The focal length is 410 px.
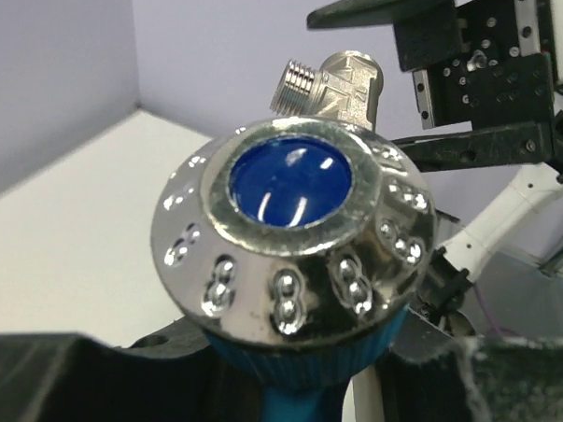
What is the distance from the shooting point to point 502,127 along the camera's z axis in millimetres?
225

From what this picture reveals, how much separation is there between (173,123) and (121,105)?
0.12 meters

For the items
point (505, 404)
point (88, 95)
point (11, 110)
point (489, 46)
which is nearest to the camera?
point (505, 404)

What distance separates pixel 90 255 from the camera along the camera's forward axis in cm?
67.7

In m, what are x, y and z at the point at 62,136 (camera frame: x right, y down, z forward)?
(-0.430, -0.146, 0.856)

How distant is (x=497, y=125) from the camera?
0.23 meters

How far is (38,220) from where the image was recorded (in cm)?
71.2

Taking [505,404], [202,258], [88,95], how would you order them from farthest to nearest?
[88,95]
[202,258]
[505,404]

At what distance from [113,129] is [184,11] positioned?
0.29 m

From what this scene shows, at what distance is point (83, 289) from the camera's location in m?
0.63

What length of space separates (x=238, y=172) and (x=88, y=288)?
2.136 feet

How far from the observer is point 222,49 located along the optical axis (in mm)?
868

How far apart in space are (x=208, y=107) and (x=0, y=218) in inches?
18.23

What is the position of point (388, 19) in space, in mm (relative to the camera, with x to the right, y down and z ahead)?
(70, -126, 260)

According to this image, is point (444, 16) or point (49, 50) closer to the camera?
point (444, 16)

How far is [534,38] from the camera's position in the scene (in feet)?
0.69

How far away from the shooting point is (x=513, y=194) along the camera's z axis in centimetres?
53.4

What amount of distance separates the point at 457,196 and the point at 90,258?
71.5 cm

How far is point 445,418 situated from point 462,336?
706 mm

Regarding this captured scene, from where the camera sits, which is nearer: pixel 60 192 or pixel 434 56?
pixel 434 56

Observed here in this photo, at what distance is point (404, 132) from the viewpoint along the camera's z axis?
806mm

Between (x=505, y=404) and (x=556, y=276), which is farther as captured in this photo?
(x=556, y=276)

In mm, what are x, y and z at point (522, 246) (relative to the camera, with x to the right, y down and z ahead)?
(521, 78, 817)
